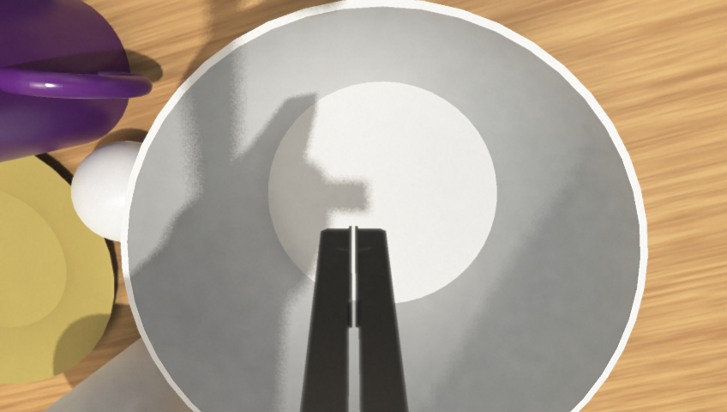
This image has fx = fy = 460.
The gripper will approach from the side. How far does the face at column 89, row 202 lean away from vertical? 78 degrees
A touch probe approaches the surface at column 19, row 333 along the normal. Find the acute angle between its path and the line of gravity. 25 degrees
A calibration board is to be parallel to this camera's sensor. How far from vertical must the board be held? 74 degrees
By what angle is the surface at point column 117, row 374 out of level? 83 degrees
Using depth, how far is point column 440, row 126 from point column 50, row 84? 19 centimetres
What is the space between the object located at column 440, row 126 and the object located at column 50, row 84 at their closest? 4 centimetres
